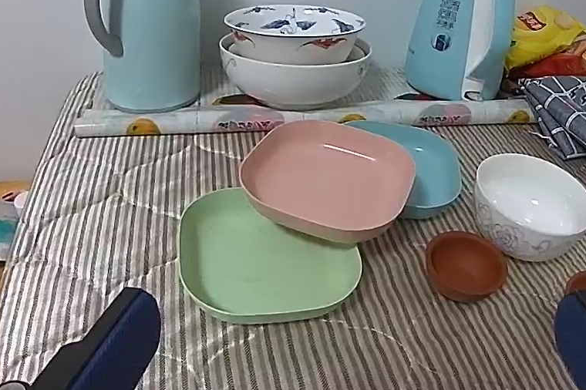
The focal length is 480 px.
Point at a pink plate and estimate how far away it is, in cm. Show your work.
Location: (325, 179)
Edges: (248, 154), (405, 204)
Size in the image = sqrt((405 - 248)^2 + (204 - 154)^2) = 165 px
Physical size: about 14.5 cm
Depth = focal length * physical size / size in the image = 480 * 14.5 / 165 = 42.2 cm
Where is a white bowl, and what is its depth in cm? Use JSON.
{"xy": [535, 211], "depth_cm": 46.2}
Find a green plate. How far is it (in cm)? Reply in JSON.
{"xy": [248, 270], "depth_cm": 37.3}
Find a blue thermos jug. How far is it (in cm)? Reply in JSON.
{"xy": [149, 30], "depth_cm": 48.8}
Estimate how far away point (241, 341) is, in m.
0.319
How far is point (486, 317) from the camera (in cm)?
36.9
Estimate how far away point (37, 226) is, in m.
0.366
